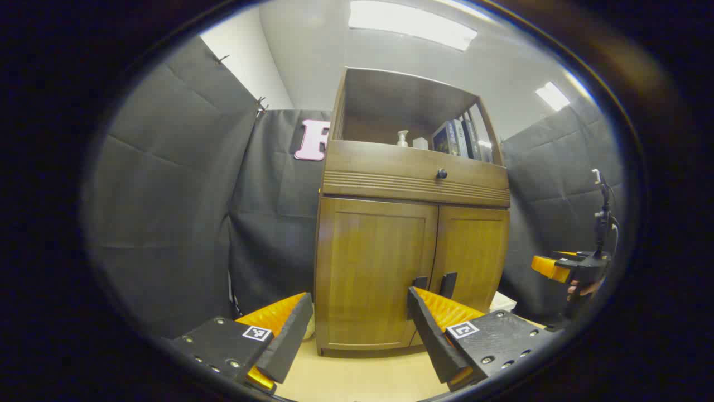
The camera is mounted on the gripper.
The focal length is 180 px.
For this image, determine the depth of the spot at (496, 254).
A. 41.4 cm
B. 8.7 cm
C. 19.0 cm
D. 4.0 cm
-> A
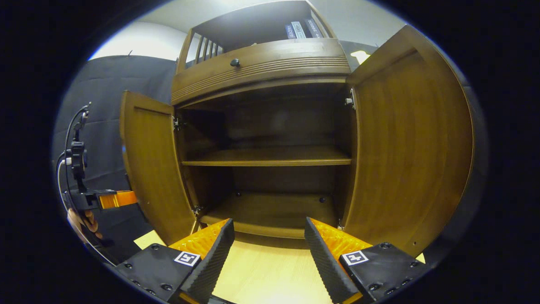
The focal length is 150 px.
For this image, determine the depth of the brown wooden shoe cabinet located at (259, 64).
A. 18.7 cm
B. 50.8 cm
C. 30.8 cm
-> C
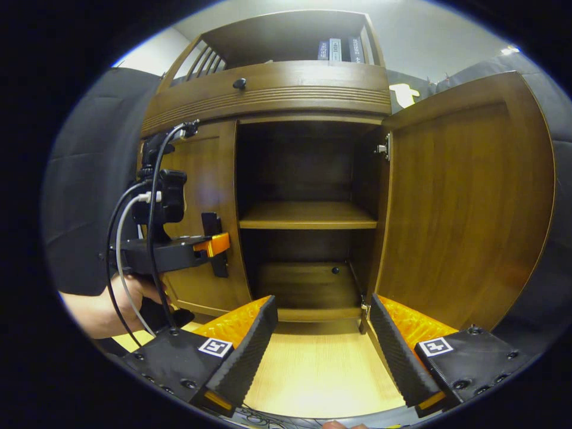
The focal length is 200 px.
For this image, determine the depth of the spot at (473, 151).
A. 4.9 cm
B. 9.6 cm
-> B
